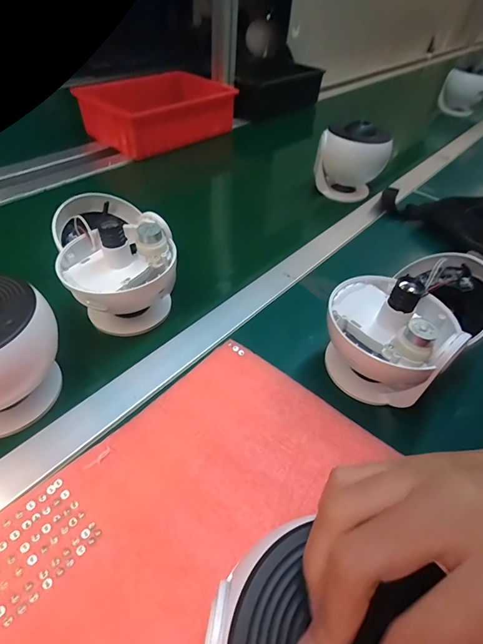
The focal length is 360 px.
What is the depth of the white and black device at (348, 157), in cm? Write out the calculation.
Opposite edges: (353, 121), (353, 202)
Real size ≈ 14.2 cm
Apparent size = 202 − 121 = 81 px
Distance = focal length × real size ÷ apparent size = 360 × 14.2 ÷ 81 = 63.1 cm
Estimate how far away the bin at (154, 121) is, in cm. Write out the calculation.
Opposite edges: (81, 117), (237, 91)
Real size ≈ 35.5 cm
Apparent size = √((237 − 81)² + (117 − 91)²) = 158 px
Distance = focal length × real size ÷ apparent size = 360 × 35.5 ÷ 158 = 80.9 cm
